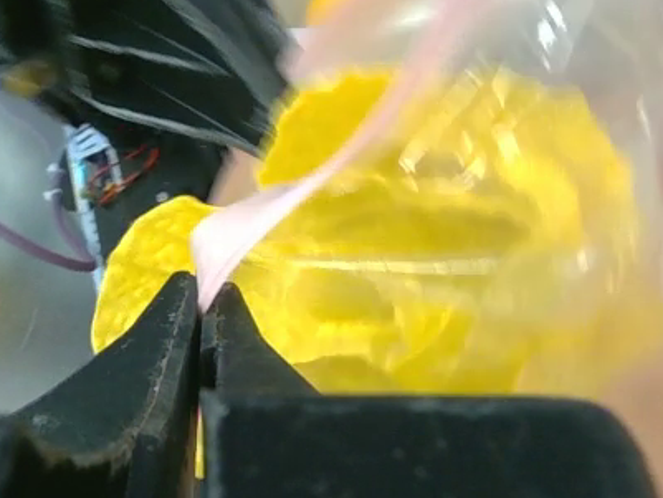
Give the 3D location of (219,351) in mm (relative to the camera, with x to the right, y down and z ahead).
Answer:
(-16, 15, 102)

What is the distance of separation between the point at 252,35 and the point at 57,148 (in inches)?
19.44

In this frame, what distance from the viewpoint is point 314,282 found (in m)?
0.144

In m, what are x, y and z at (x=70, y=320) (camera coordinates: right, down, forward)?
(-0.203, 0.056, 0.533)

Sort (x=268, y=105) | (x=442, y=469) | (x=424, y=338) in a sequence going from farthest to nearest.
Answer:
(x=268, y=105)
(x=424, y=338)
(x=442, y=469)

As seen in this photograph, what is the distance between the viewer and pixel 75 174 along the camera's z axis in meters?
0.582

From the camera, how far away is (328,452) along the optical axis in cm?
3.4

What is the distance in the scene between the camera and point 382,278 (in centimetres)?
14.5

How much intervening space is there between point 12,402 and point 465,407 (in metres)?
0.565

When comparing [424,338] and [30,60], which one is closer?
[424,338]

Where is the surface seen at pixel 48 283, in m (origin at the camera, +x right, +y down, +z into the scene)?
(-0.231, 0.029, 0.557)

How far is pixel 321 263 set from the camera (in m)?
0.143

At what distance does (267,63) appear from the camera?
17.5cm

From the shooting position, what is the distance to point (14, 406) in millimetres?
527

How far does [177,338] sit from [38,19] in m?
0.125

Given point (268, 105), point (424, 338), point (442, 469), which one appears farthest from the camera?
point (268, 105)

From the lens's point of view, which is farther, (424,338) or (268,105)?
(268,105)

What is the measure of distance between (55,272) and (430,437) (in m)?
0.572

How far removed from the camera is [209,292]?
0.407 feet

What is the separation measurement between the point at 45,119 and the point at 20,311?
0.190 m

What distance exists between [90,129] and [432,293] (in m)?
0.519

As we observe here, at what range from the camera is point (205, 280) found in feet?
0.412
